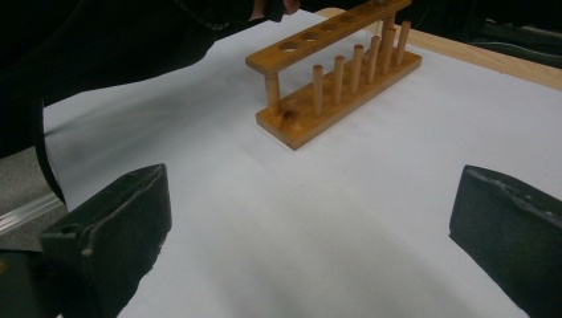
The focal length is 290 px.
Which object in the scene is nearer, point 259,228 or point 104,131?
point 259,228

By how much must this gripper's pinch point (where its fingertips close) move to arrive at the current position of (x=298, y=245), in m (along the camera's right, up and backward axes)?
(0.006, -0.063, -0.117)

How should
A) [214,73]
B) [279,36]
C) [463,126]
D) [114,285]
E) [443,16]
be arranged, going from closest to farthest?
[114,285], [463,126], [214,73], [279,36], [443,16]

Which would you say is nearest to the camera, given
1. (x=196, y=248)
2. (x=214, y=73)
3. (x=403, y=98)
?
(x=196, y=248)

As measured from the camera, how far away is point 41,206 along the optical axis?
3.761 feet

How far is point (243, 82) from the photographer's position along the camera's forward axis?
41.5 centimetres

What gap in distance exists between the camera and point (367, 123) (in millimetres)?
326

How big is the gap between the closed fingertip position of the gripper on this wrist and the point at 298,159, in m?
0.185

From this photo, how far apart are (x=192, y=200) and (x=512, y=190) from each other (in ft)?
0.813

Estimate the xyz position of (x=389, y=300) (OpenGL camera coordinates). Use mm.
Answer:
(74, -96, -195)

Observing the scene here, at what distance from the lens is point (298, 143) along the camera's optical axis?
30.4 centimetres

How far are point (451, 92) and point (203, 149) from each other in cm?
30.7

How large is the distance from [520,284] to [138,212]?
91mm

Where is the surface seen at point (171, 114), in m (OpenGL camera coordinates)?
(-0.142, 0.058, -0.375)

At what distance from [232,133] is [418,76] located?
0.849 ft

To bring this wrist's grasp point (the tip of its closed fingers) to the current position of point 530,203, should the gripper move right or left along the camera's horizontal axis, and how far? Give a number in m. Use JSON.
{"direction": "right", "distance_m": 0.047}

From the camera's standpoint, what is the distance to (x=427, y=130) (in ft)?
1.017

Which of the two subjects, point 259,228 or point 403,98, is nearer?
point 259,228

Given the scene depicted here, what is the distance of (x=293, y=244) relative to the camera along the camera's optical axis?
0.230m

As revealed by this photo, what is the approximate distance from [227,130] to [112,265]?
0.287 meters

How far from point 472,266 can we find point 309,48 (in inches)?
9.15

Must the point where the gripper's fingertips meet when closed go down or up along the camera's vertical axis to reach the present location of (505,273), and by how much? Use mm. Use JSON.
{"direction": "down", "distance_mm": 22}

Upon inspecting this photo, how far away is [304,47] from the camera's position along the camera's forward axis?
28.8cm

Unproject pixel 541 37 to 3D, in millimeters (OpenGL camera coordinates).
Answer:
(1474, 684, -1621)

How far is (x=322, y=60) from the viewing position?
43.9 centimetres

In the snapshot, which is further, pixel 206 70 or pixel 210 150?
pixel 206 70

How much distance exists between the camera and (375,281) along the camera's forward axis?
204 mm
